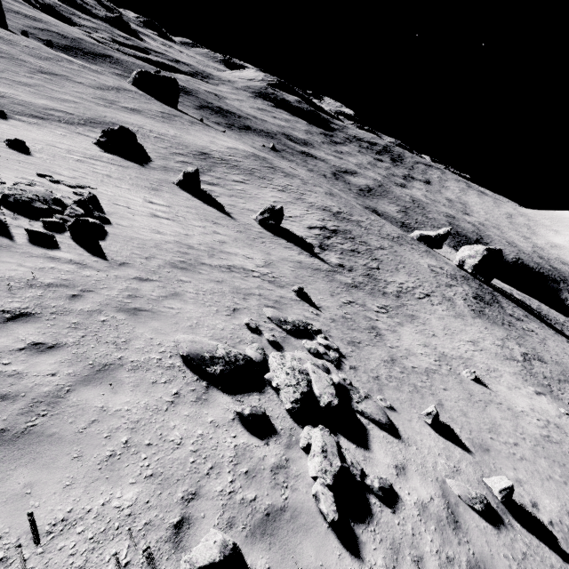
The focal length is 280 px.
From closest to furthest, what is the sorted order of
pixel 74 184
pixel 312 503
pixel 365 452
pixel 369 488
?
1. pixel 312 503
2. pixel 369 488
3. pixel 365 452
4. pixel 74 184

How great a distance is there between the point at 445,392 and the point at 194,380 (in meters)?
11.8

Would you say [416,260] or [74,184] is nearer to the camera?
[74,184]

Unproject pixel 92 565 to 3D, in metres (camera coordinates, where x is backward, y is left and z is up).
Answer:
(-3.22, 2.18, -3.18)

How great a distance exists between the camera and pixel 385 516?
5.49m

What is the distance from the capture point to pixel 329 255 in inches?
1078

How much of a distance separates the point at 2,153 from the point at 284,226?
69.7ft

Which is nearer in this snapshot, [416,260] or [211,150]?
[416,260]

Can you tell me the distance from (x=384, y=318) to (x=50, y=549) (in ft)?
61.4

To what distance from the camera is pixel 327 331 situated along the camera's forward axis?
1313cm

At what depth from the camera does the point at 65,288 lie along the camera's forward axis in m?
7.25

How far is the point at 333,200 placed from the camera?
2031 inches

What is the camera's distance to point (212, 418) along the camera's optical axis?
5.68m

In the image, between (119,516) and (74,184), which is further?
(74,184)

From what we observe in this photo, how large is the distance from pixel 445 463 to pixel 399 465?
6.70ft

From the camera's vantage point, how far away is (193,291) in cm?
1038

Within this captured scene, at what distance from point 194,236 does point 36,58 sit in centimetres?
7311

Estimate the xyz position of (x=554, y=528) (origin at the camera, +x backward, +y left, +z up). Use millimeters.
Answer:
(-7809, -7406, -6698)

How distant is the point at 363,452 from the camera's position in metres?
6.86

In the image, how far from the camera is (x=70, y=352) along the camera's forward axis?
5.59 m

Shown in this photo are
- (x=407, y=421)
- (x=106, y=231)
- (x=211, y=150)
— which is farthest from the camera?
(x=211, y=150)

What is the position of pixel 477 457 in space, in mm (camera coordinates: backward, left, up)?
(-9195, -6250, -5589)

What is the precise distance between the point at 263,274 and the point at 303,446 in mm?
11097
